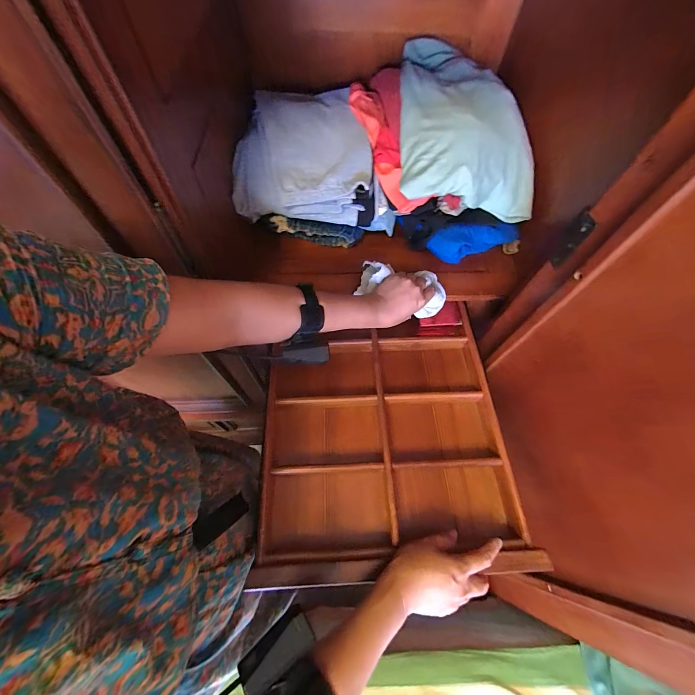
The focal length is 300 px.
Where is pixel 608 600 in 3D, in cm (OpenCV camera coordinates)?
(32.5, 31.5, 36.8)

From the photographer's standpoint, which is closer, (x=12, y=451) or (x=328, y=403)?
(x=12, y=451)

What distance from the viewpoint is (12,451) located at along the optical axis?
0.18 meters

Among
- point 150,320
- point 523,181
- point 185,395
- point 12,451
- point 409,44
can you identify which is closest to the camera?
point 12,451

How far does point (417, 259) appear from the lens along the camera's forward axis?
0.62 metres

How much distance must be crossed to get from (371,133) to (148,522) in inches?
26.39

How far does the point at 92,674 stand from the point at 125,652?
0.02 meters

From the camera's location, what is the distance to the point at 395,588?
0.34 meters

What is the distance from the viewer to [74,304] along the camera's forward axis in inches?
8.39

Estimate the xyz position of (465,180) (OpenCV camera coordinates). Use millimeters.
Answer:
(188, -265, 470)

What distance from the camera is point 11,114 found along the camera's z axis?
0.27 metres

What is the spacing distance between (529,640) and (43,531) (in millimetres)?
900

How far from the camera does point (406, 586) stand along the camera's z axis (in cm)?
34.1

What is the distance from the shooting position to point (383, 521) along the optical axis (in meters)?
0.45

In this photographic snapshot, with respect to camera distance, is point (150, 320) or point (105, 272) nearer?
point (105, 272)

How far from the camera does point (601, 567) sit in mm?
414

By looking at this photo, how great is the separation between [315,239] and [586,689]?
100.7 centimetres

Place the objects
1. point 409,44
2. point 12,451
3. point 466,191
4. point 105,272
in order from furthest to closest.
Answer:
point 409,44
point 466,191
point 105,272
point 12,451

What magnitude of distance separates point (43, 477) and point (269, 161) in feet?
1.68

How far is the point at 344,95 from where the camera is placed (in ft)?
1.90

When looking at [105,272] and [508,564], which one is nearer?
[105,272]

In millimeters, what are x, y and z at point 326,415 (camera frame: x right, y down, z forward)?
(-39, 123, 538)

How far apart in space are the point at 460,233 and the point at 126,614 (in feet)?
2.09
